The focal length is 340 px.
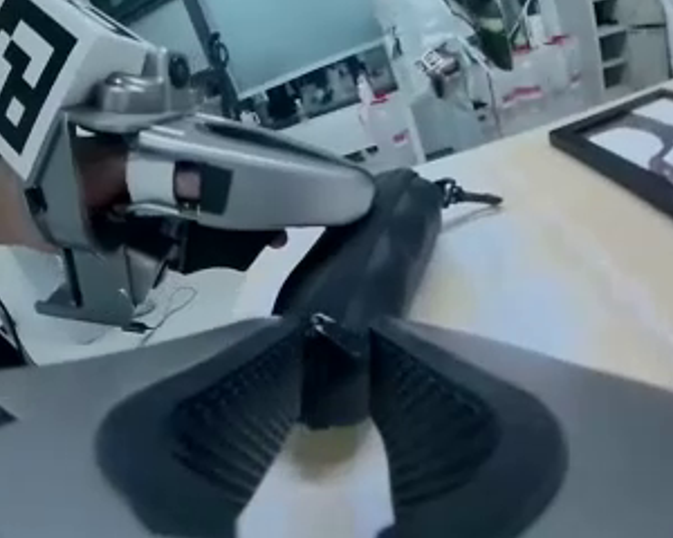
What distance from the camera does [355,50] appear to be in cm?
216.7

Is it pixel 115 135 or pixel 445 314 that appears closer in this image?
pixel 115 135

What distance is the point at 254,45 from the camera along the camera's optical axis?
7.154ft

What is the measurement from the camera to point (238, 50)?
220.7cm

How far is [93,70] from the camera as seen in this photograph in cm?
9.5

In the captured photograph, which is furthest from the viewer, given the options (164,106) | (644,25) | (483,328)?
(644,25)

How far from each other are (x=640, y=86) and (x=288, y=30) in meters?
2.562

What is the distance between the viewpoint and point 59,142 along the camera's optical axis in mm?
95

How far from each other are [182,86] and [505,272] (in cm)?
21.4

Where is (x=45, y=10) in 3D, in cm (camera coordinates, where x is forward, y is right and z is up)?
(7.5, -10.9, 8.3)

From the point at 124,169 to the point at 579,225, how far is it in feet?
0.841

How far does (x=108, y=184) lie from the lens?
125 millimetres

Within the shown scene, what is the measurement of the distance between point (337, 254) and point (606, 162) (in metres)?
0.221

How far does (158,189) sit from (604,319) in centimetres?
21.1

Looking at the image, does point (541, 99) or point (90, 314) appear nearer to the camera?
point (90, 314)

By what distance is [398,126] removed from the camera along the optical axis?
1.975 meters

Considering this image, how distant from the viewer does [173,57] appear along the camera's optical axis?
137mm

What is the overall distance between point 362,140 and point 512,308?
2.339m

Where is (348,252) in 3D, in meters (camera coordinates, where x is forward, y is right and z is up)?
(0.145, 0.005, 0.007)

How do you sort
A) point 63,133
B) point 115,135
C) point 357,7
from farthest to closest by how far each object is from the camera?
point 357,7 → point 115,135 → point 63,133

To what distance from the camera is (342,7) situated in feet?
6.441

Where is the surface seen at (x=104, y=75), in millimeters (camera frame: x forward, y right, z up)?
(106, -97, 72)

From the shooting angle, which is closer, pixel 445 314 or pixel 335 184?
pixel 335 184
